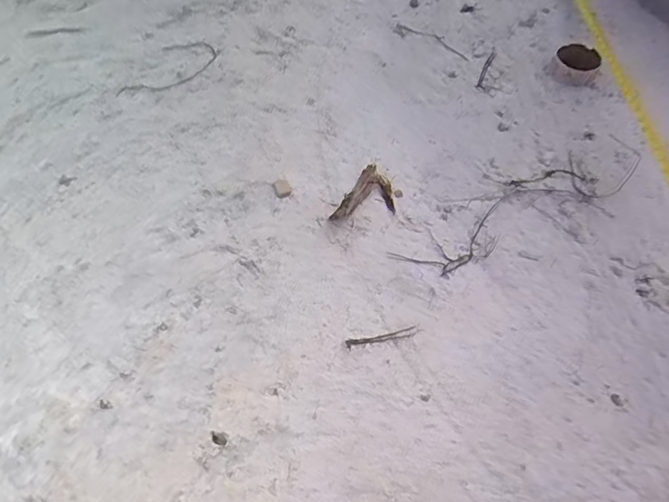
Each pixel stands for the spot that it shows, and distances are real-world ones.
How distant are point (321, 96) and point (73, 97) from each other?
489 millimetres

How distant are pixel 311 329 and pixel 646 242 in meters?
0.550

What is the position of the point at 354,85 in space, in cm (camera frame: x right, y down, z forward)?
(4.0, -33.0, 102.2)

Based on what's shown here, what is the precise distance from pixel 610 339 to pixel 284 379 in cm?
45.6

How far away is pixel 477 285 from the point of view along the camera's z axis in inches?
30.30

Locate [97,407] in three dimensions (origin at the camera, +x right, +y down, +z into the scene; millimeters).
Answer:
(-297, 196, 648)

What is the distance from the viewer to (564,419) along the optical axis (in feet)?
2.150

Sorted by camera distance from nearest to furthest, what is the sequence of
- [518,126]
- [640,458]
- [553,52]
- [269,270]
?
[640,458], [269,270], [518,126], [553,52]

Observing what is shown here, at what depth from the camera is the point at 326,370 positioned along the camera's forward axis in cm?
68.1

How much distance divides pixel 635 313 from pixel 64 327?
81.4cm

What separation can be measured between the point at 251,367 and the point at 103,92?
67.3cm

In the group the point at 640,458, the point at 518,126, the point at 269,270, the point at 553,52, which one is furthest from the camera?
the point at 553,52

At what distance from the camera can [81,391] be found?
65.6 cm

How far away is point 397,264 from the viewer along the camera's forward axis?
791mm

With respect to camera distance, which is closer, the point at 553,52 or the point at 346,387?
the point at 346,387

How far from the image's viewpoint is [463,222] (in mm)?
831

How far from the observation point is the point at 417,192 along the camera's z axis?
876 mm

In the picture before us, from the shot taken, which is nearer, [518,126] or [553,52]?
[518,126]

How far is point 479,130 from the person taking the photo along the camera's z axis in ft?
3.161

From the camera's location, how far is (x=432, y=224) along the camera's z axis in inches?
32.90

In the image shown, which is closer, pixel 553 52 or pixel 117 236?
pixel 117 236

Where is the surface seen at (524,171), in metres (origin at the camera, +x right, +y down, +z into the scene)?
(0.333, -0.139, 0.899)

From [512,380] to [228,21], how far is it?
0.958 metres
